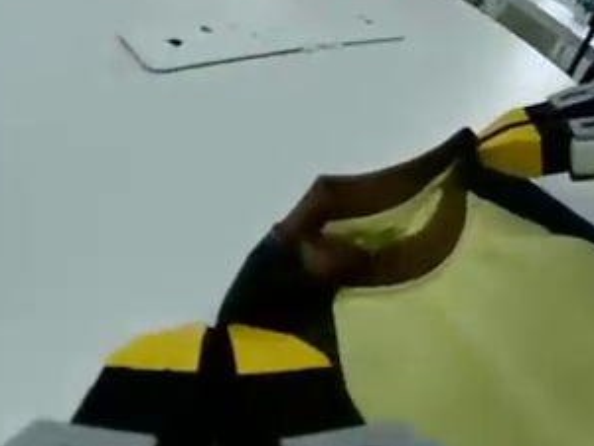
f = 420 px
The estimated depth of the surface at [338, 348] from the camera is 14.5 centimeters.
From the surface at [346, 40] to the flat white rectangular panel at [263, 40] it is 8.9 centimeters.
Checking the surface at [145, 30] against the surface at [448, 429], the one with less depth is the surface at [448, 429].
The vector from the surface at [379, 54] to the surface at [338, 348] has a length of 28.7 centimeters.
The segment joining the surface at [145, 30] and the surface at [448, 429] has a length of 28.6 centimeters.
